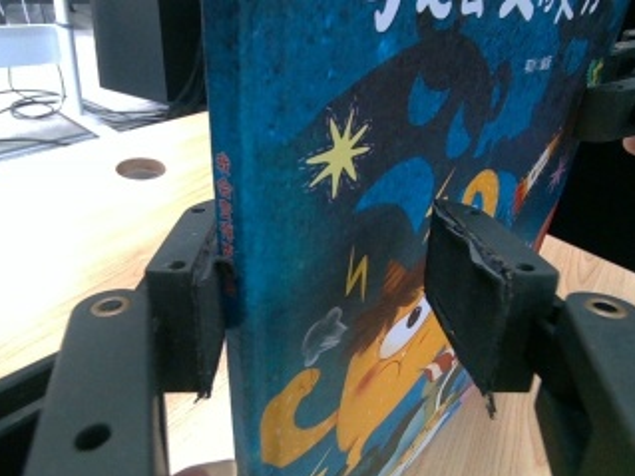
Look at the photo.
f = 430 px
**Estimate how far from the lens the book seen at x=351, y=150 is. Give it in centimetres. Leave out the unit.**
7.7

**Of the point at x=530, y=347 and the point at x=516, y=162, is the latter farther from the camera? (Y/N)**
Y

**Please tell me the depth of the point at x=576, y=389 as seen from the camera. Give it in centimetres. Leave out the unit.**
6.6

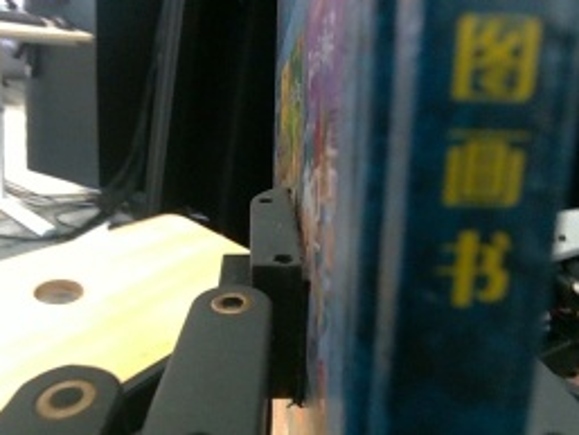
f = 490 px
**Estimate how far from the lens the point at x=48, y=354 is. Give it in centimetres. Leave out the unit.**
40.8

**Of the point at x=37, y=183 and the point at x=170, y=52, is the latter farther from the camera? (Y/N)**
N

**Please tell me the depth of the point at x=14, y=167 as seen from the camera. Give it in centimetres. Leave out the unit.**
220.5

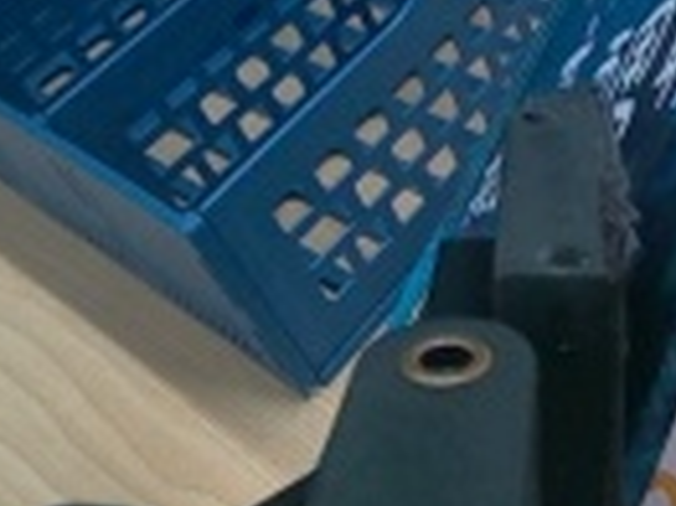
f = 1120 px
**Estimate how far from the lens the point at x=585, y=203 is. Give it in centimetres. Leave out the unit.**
8.7

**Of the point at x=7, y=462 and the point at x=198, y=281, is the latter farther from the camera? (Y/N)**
N

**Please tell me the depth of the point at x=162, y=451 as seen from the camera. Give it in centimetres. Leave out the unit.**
39.3

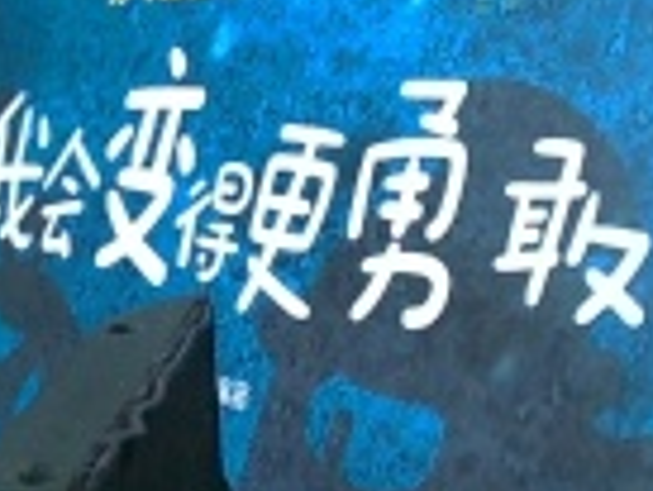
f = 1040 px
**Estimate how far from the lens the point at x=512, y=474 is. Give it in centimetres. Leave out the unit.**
12.2

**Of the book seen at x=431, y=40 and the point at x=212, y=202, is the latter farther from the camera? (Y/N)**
Y

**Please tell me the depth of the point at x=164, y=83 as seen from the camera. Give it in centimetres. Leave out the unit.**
19.5

